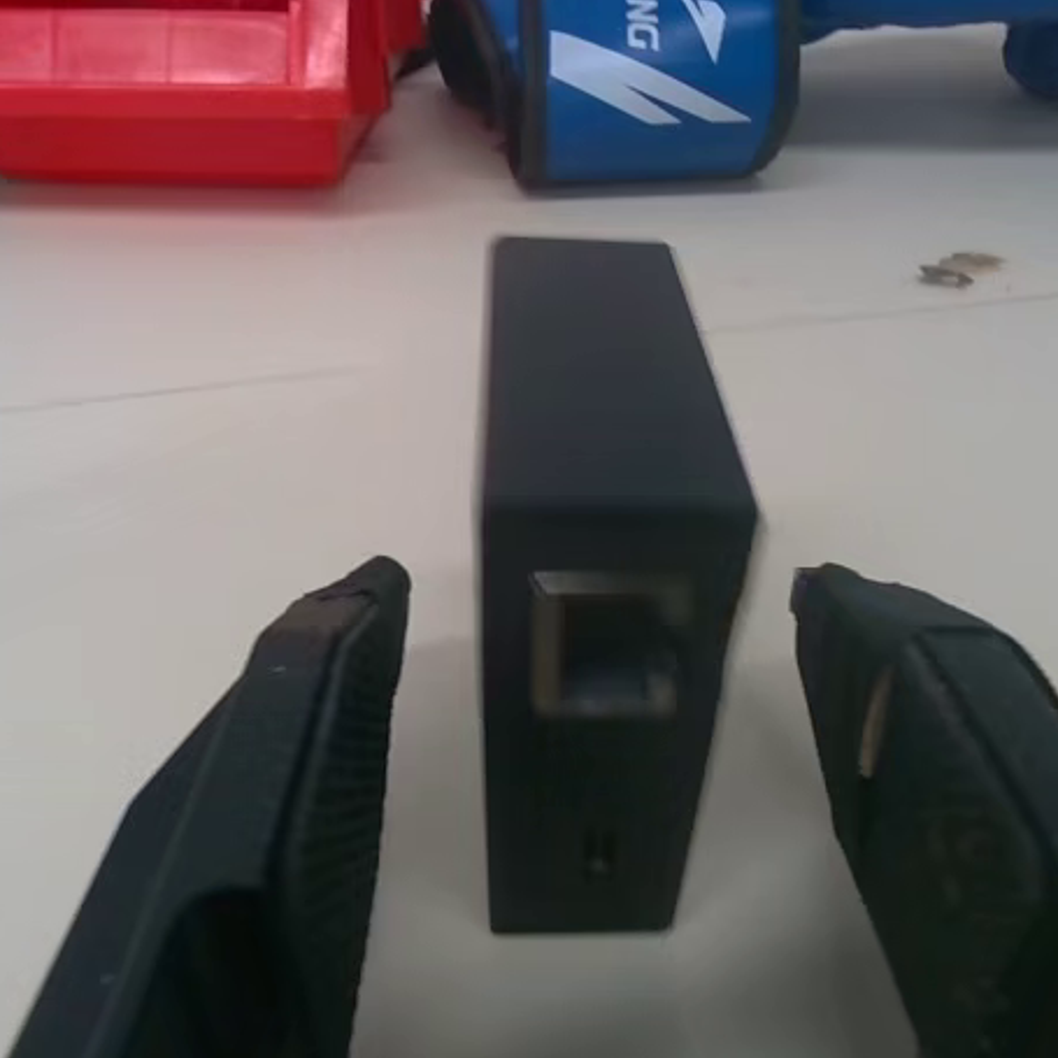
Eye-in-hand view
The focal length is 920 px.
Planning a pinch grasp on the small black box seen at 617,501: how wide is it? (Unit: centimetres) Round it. 2 centimetres
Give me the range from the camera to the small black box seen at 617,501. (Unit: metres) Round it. 0.07 metres
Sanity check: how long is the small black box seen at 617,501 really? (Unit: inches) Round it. 3 inches
